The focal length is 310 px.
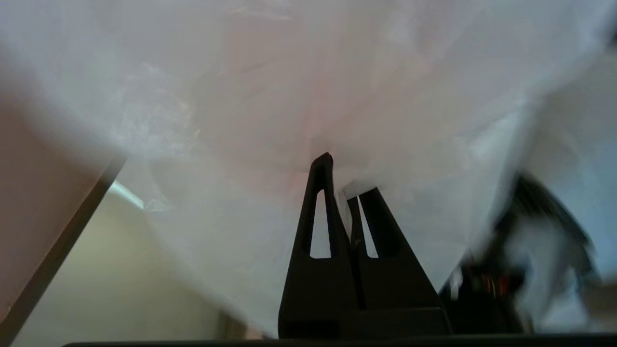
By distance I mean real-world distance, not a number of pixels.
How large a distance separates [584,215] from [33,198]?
40.79 inches

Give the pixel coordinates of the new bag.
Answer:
(270,97)

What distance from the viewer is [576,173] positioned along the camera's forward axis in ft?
2.17

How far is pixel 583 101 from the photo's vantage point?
552 millimetres

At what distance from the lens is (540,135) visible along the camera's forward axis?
606mm

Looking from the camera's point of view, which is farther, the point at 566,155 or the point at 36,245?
the point at 566,155

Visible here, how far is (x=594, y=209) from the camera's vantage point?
0.71 m

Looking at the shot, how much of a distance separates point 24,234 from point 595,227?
1076 millimetres

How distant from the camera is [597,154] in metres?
0.62

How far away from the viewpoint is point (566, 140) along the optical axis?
61.4 centimetres

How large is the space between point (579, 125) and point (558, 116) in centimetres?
5.0

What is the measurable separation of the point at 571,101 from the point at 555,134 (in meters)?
0.08

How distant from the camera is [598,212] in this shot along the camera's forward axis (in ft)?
2.33

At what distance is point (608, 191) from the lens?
26.71 inches

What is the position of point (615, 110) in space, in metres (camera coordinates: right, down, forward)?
(0.554, -0.119, 0.560)

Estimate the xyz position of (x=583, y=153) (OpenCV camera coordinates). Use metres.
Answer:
(0.559, -0.047, 0.627)
